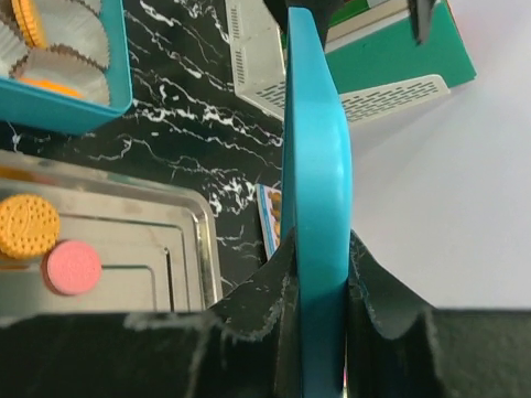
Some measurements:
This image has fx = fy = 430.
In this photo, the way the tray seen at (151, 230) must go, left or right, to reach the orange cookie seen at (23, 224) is left.
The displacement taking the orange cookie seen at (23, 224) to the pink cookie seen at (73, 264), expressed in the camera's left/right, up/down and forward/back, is 1.9 centimeters to the right, 3.5 centimeters down and 3.1 centimeters forward.
